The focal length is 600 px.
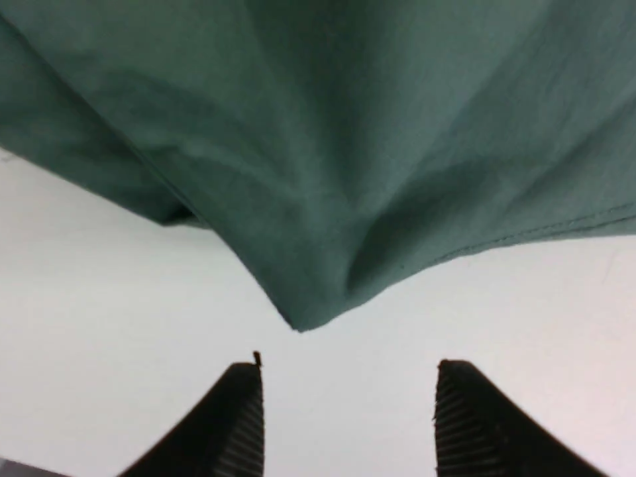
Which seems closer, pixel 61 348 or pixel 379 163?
pixel 379 163

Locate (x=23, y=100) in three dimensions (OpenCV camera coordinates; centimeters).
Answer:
(-6.9, -3.2, 14.4)

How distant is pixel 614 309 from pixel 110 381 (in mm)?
159

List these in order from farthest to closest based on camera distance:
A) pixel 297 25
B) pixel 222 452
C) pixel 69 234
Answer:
pixel 69 234
pixel 297 25
pixel 222 452

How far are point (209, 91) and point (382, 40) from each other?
0.04 m

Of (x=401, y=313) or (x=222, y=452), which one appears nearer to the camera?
(x=222, y=452)

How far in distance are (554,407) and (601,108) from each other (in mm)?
106

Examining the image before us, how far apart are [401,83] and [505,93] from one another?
0.03m

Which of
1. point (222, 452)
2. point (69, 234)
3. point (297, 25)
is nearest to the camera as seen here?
point (222, 452)

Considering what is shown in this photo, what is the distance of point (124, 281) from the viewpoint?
0.17 m

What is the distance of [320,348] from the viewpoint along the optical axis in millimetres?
187

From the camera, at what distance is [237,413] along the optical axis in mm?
93

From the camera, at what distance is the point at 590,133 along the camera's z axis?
14.7cm

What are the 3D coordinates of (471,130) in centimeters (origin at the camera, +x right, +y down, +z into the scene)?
(3.7, -2.6, 14.5)

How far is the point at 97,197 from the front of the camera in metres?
0.16

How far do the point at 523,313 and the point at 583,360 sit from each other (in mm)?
29

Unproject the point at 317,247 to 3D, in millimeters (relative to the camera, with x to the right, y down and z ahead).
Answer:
(0, 2, 151)

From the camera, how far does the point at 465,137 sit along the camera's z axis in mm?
146

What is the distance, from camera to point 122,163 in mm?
150

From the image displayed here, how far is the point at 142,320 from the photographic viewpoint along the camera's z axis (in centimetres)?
18.0

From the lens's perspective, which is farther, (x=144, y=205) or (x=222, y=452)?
(x=144, y=205)

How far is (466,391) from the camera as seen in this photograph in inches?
3.86

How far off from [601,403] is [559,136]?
0.344ft
